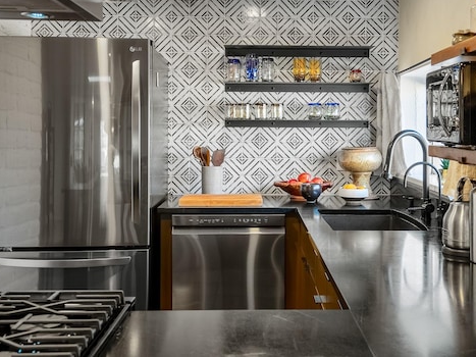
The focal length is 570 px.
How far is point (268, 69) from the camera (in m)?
4.004
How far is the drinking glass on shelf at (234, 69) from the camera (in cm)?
398.4
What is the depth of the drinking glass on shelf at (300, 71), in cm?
404.3
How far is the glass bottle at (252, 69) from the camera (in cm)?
400.0
